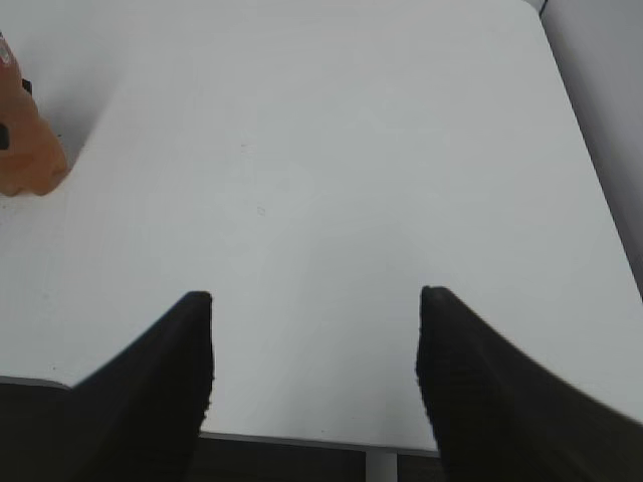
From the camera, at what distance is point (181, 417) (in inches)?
3.73

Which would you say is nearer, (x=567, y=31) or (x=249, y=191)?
(x=249, y=191)

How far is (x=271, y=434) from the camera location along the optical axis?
320 millimetres

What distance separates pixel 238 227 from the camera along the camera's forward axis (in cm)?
41.4

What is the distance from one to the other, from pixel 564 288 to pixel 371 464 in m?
0.20

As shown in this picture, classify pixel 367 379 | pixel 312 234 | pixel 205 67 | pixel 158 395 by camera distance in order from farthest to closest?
pixel 205 67 → pixel 312 234 → pixel 367 379 → pixel 158 395

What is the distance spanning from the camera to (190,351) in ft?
0.32

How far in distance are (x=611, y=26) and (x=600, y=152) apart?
136mm

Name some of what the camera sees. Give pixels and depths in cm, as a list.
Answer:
- bottle [25,150]: 38.6 cm

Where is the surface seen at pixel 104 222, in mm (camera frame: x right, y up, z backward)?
(-181, 0, -409)

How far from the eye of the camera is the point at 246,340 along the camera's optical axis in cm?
35.5

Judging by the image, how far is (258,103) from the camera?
1.664ft

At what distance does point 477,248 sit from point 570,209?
0.10m

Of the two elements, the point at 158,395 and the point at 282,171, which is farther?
the point at 282,171

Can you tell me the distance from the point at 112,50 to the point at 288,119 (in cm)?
22.0

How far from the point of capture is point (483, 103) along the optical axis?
526 mm

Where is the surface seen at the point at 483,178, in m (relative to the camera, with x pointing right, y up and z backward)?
(0.149, 0.042, -0.461)

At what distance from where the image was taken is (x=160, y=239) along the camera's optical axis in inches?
15.84
